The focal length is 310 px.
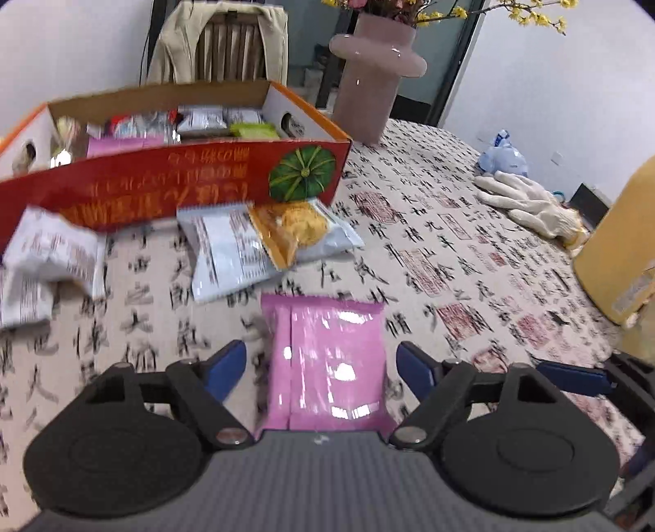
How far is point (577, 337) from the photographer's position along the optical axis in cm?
24.0

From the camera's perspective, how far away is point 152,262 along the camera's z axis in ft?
0.614

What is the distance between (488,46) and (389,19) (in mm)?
2450

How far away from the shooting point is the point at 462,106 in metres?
2.177

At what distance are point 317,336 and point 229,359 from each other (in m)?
0.045

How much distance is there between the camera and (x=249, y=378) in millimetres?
151

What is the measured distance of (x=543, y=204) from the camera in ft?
1.225

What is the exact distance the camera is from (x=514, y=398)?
69 millimetres

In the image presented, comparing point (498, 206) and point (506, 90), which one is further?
point (506, 90)

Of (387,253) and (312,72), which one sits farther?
(312,72)

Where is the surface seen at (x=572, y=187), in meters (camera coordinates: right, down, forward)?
(1.954, -0.662, 1.736)

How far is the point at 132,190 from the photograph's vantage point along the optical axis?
0.177 meters

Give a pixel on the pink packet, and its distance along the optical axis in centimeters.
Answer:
(328, 364), 13.5 centimeters

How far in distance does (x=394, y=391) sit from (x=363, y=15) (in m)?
0.451

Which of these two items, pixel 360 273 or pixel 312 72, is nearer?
pixel 360 273

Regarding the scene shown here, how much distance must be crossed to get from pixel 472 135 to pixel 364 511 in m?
2.889

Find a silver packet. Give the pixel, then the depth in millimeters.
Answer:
(229, 254), 191 millimeters

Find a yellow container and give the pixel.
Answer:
(623, 246)

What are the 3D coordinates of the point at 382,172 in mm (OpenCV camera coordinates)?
(76, -127, 372)

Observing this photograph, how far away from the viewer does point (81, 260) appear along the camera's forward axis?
0.147 metres

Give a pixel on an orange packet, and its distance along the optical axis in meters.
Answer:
(287, 237), 0.202 meters
